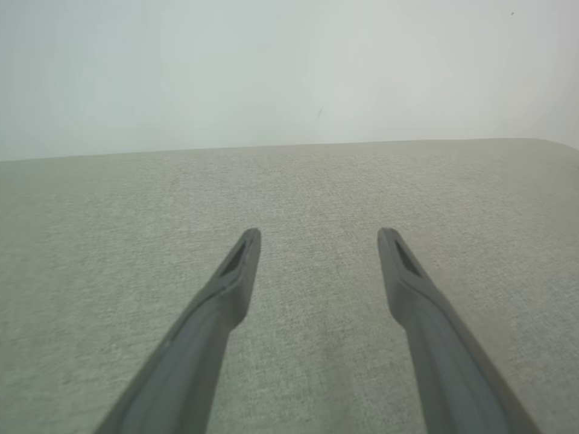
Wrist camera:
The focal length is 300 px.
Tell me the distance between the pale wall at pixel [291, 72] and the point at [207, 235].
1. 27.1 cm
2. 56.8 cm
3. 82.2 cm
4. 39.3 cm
4. 39.3 cm

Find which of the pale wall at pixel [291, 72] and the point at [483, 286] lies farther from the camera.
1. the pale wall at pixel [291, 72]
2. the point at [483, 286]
1. the pale wall at pixel [291, 72]

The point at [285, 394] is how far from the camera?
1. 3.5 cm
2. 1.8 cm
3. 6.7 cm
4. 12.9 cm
4. 12.9 cm

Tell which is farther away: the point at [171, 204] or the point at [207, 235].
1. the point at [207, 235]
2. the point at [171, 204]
2. the point at [171, 204]

